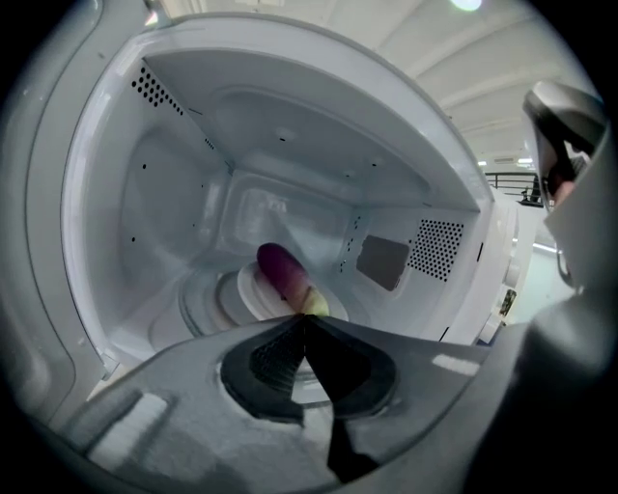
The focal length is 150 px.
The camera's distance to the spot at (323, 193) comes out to 30.6 centimetres.
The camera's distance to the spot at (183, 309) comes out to 10.0 centimetres.
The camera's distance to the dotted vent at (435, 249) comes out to 13.8 centimetres.
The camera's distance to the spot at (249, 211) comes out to 29.6 centimetres.
